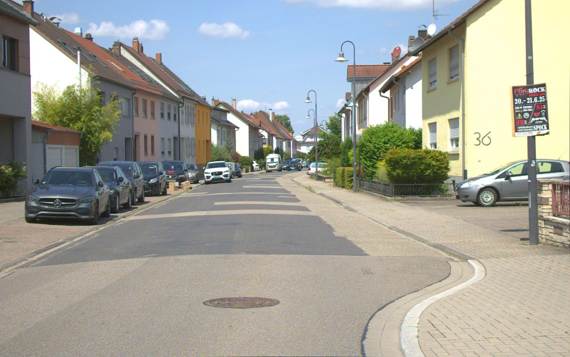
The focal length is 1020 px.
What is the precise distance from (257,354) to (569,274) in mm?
6638

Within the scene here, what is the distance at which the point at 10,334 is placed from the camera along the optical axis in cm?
935

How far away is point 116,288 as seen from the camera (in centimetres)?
1280

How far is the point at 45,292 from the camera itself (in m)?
12.7

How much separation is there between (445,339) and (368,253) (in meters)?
8.03

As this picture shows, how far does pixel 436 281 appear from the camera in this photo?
1309cm

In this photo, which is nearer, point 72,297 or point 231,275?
point 72,297

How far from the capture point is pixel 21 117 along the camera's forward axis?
1829 inches

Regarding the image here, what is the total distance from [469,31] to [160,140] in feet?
136

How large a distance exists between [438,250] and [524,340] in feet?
31.1

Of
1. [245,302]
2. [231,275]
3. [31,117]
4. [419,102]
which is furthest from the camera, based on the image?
[419,102]

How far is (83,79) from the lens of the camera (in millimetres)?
58579

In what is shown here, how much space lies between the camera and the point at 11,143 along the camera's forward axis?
46.5 m

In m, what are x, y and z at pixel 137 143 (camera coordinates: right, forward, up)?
(-10.07, 70.15, 2.17)

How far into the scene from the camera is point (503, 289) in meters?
12.1

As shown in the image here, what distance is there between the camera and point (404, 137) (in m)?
47.3

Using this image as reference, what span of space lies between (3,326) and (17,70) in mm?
36112

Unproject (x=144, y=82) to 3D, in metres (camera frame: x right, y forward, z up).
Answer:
(-9.79, 71.88, 6.50)

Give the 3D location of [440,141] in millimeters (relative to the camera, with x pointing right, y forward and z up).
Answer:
(7170, 46485, 1524)

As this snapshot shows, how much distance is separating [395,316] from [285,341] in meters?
1.87

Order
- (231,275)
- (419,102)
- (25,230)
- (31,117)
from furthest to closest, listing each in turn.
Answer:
(419,102) → (31,117) → (25,230) → (231,275)

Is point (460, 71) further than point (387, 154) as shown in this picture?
No

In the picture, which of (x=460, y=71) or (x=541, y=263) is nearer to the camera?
(x=541, y=263)
